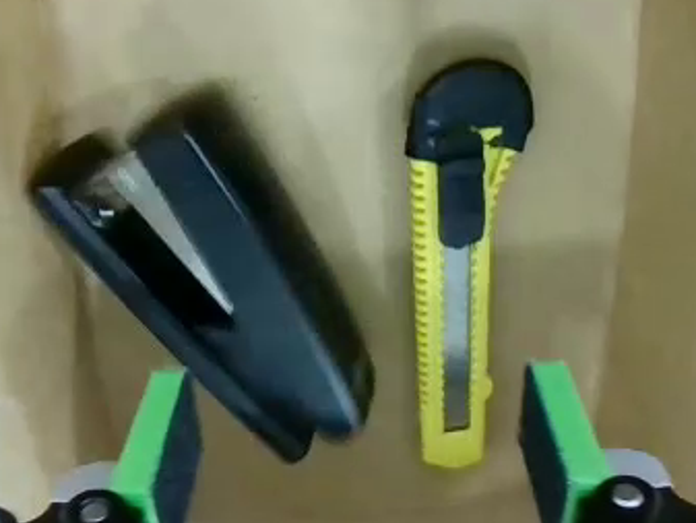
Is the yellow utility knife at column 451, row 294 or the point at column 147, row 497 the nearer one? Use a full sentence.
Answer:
Between the yellow utility knife at column 451, row 294 and the point at column 147, row 497, the one closer to the camera is the point at column 147, row 497.
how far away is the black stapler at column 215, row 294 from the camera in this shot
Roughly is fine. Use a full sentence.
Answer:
Seen from the camera, the black stapler at column 215, row 294 lies at a depth of 0.21 m.
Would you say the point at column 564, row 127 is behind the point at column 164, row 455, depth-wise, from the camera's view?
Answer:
yes
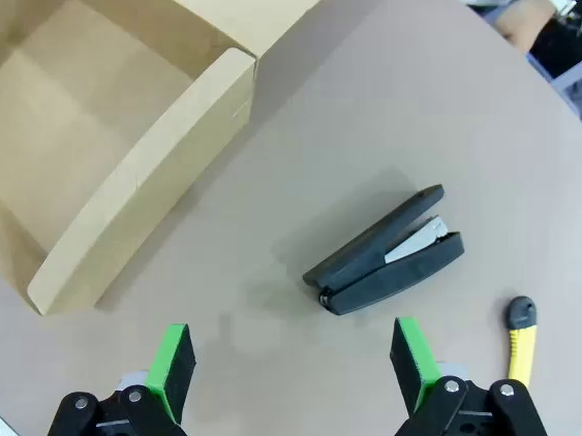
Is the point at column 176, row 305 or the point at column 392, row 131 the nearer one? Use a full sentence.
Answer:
Between the point at column 176, row 305 and the point at column 392, row 131, the one closer to the camera is the point at column 176, row 305.
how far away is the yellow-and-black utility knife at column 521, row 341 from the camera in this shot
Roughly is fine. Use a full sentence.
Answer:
Seen from the camera, the yellow-and-black utility knife at column 521, row 341 lies at a depth of 0.28 m.
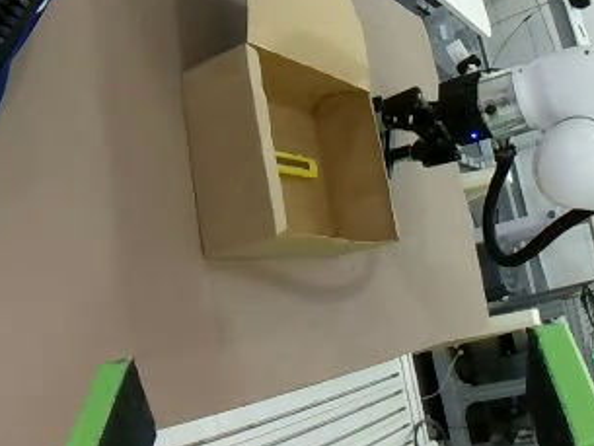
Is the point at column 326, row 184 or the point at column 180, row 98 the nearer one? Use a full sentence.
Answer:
Between the point at column 326, row 184 and the point at column 180, row 98, the one closer to the camera is the point at column 180, row 98.
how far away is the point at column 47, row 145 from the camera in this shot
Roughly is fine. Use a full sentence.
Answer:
Seen from the camera, the point at column 47, row 145 lies at a depth of 0.52 m.
